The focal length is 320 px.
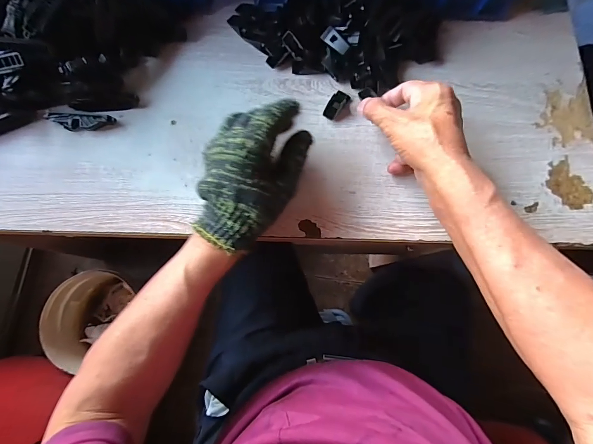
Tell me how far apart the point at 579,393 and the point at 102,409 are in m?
0.372

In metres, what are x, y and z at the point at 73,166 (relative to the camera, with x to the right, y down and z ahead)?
(-0.266, -0.066, 0.362)

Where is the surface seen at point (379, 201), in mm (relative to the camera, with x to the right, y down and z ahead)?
(95, -25, 384)

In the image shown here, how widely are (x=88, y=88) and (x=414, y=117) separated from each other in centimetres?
35.6

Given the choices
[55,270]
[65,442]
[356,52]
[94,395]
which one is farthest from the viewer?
[55,270]

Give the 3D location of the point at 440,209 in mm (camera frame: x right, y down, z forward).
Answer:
(136, -13, 322)

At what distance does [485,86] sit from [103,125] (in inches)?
18.64

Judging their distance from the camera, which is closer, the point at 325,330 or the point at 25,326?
the point at 325,330

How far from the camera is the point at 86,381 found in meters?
0.281

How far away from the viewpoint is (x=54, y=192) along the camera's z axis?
354 millimetres

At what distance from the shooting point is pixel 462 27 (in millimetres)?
435

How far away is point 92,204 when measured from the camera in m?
0.357

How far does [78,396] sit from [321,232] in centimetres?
27.9

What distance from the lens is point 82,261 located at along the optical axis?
1.054 metres

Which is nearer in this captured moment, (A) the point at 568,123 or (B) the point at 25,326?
(A) the point at 568,123

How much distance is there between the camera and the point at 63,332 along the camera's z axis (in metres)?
0.848

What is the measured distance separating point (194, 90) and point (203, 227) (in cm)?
19.5

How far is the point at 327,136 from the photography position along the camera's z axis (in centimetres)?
39.5

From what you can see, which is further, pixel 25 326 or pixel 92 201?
pixel 25 326

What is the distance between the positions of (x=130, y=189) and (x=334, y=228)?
0.244 m

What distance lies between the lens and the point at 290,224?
36.9 centimetres

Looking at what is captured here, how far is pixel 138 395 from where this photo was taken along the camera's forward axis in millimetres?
292

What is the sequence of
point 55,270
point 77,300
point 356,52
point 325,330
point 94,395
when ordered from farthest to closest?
point 55,270 → point 77,300 → point 325,330 → point 356,52 → point 94,395
